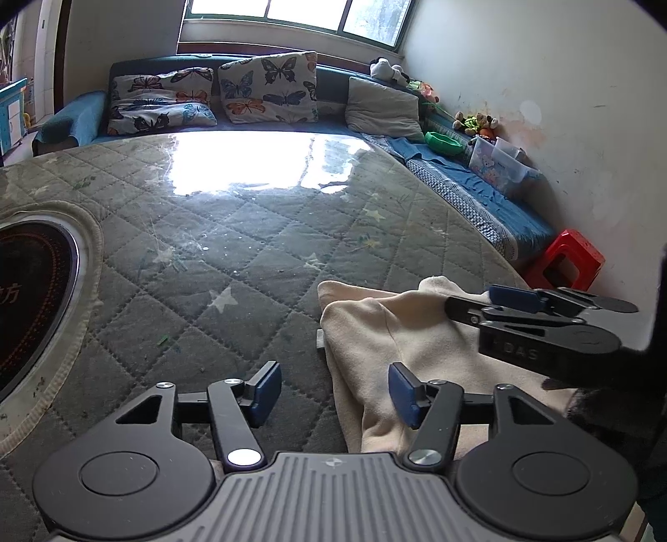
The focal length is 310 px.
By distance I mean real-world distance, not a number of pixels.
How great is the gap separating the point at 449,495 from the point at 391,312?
0.564 ft

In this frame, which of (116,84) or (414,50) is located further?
(414,50)

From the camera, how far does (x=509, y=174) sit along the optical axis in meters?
1.547

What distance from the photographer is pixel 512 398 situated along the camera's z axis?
0.270ft

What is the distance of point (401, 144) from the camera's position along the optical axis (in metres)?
1.755

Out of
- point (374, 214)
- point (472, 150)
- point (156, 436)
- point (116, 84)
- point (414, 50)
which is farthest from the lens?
point (414, 50)

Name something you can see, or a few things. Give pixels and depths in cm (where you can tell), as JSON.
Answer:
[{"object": "round dark hob", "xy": [25, 300]}, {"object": "quilted grey table", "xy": [249, 259], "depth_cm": 24.7}, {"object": "cream garment", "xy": [421, 355], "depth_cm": 19.5}]

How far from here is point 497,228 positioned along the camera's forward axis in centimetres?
124.2

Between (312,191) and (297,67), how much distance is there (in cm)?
168.8

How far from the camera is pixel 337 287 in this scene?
0.226 m

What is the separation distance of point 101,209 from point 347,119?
195.8 centimetres

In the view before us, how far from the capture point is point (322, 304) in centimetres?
22.2

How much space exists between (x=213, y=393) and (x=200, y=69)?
6.248 feet

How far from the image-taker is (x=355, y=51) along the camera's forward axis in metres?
2.175

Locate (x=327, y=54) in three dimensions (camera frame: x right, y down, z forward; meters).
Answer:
(-0.063, -2.107, 2.105)

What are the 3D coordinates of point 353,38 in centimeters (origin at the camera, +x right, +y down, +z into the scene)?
(16.8, -237.3, 212.1)

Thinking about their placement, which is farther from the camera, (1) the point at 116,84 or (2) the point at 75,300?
(1) the point at 116,84

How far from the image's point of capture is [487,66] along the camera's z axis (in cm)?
163.9
